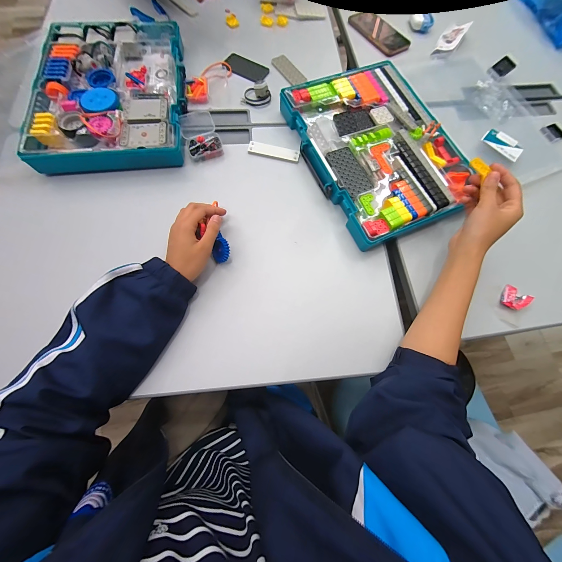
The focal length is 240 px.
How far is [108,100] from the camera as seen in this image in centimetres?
44.0

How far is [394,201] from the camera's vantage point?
413mm

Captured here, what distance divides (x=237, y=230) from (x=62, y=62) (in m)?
0.493

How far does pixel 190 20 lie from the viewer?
0.580 m

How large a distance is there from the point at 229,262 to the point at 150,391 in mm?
227

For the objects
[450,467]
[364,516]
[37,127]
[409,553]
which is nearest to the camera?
[409,553]

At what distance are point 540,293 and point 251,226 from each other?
55.7 centimetres

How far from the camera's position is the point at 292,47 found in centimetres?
56.9

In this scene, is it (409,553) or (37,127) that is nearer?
(409,553)

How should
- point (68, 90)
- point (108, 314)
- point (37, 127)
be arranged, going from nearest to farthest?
point (108, 314), point (37, 127), point (68, 90)

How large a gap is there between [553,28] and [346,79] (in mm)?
607

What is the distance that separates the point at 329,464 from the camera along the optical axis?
0.796 feet

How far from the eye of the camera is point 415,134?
1.507 feet

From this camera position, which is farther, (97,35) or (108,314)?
(97,35)

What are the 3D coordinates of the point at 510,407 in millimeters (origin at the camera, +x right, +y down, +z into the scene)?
(898, 494, 946)

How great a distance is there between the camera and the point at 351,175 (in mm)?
434

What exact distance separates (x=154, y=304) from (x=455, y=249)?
1.453 feet

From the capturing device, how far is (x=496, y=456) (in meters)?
0.511

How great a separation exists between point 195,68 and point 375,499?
0.758m

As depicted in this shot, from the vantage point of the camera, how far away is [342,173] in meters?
0.432

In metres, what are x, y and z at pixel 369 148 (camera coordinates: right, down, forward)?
(0.164, -0.246, 0.448)

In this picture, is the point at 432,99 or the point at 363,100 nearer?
the point at 363,100

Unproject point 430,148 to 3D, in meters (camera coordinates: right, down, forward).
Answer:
(0.282, -0.251, 0.456)
